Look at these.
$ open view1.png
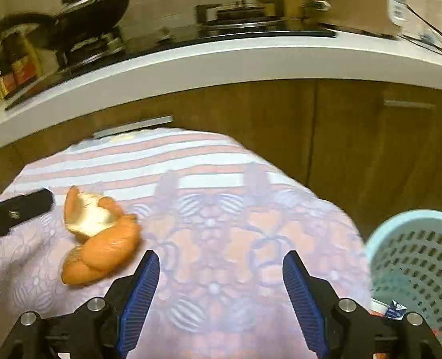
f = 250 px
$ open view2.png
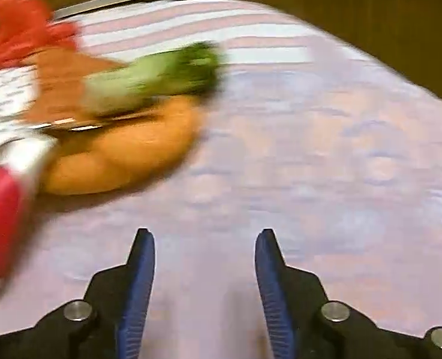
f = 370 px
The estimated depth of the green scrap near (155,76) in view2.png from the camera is 19.3 cm.
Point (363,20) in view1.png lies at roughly 39.2 cm from the camera.
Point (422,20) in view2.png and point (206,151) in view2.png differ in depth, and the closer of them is point (206,151) in view2.png.
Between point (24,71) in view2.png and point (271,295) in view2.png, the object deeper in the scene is point (24,71) in view2.png.
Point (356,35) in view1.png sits 39.5 cm from the camera.
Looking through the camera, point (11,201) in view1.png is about 12.4 cm away.
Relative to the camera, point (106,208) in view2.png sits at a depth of 19.7 cm.
